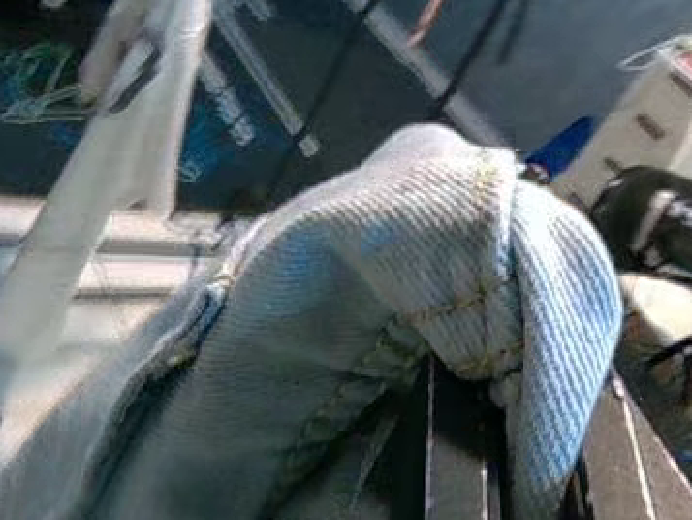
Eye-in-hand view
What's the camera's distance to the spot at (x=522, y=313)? 7.7 centimetres
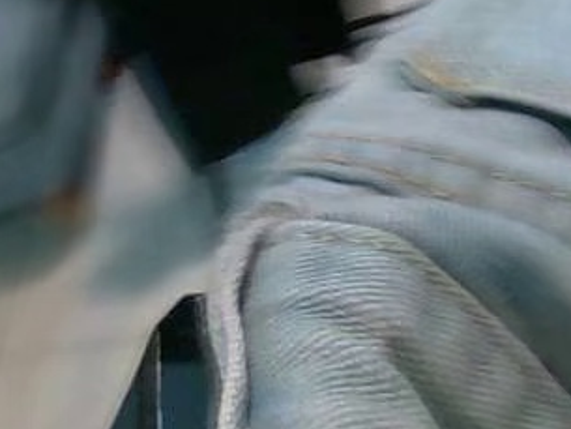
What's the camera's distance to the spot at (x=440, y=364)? 8.2 centimetres
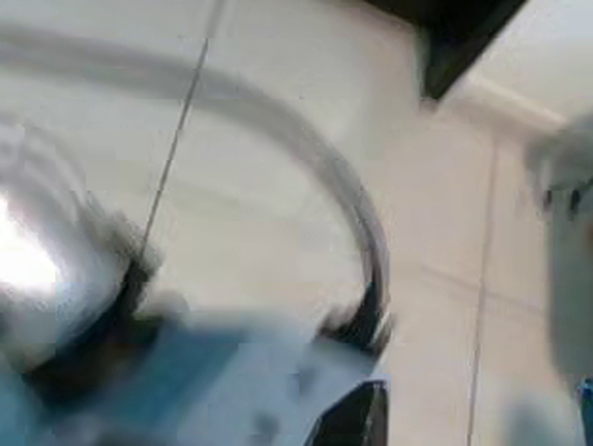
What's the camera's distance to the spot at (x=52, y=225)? 27.7 centimetres
